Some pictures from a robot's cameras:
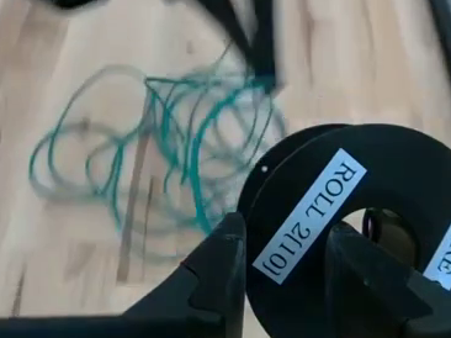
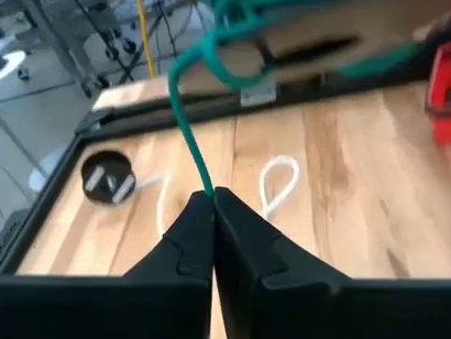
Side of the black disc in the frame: left.
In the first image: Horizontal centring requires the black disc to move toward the left.
